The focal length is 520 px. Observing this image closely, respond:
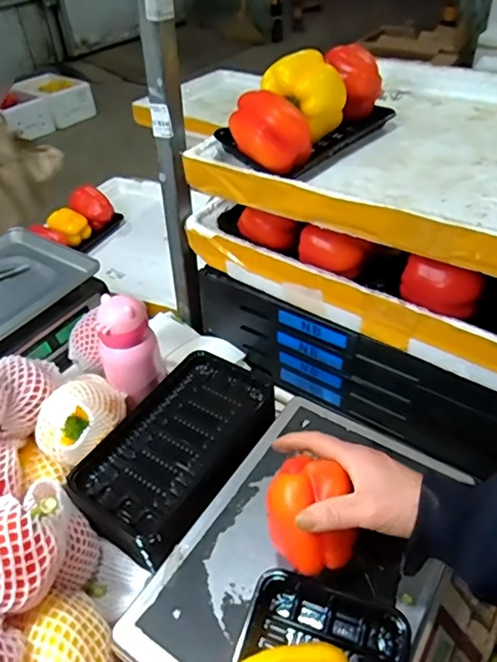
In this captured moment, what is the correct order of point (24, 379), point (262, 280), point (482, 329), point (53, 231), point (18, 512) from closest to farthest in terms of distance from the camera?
point (18, 512)
point (482, 329)
point (24, 379)
point (262, 280)
point (53, 231)

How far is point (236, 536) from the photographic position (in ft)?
1.720

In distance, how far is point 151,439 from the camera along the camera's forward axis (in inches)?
24.78

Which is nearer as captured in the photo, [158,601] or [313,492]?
[313,492]

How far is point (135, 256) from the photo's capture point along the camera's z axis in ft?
3.893

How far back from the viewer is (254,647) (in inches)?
17.21

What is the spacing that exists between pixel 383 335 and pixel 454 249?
0.479 ft

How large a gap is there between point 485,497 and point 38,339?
65.5 centimetres

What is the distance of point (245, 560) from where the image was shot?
505 millimetres

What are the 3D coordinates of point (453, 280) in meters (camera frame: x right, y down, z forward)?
(0.213, -0.053, 0.542)

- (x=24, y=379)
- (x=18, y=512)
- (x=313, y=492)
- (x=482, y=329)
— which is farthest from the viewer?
(x=24, y=379)

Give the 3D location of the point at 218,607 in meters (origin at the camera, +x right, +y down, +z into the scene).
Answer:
(-0.027, 0.250, 0.473)

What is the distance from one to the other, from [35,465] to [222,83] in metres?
1.274

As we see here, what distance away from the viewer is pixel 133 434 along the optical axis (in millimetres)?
634

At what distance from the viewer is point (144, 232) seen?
49.59 inches

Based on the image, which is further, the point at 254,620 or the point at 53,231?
the point at 53,231

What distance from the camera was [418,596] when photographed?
1.556ft

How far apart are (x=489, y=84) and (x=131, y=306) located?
60.4 cm

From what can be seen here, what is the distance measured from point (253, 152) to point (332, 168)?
102mm

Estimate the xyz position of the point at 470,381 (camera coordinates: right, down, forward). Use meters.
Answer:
(0.240, 0.054, 0.565)

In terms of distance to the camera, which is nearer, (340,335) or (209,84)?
(340,335)

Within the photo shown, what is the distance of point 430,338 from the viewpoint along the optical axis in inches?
22.11

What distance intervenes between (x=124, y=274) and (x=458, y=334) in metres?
0.778
